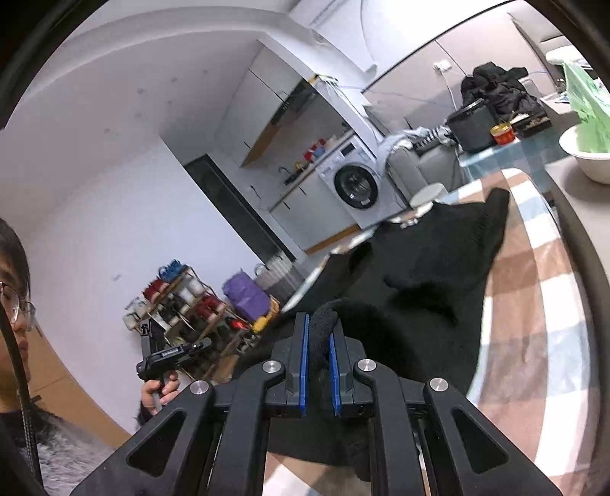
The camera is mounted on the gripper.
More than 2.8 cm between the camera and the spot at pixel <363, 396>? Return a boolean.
True
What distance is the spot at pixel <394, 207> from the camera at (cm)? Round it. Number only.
227
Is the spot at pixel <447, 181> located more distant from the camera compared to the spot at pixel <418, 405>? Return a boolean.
True
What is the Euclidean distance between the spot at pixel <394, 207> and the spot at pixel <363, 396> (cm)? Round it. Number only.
243
